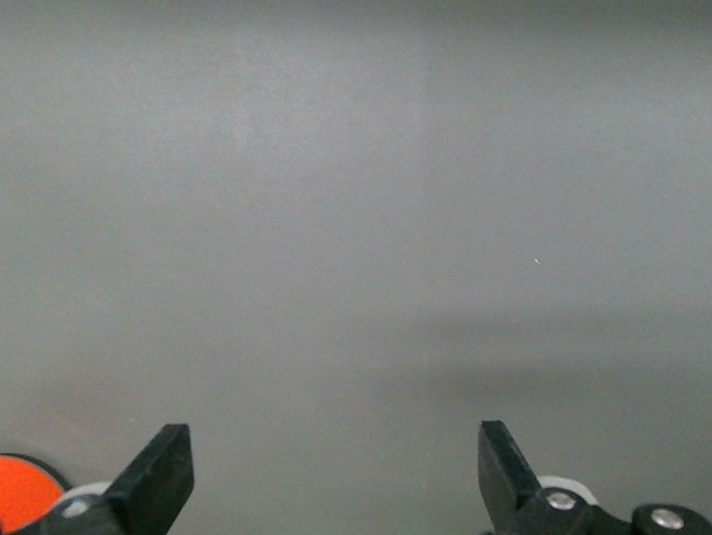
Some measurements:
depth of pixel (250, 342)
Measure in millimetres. It's roughly 616 millimetres from the lens.
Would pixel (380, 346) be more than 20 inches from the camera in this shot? yes
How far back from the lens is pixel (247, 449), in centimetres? 63.8 centimetres from the camera.
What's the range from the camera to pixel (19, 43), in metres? About 0.569 metres.
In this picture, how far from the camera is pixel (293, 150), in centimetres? Somewhere near 57.7 centimetres.
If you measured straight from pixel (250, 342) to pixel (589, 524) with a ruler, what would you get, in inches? roughly 21.6 inches
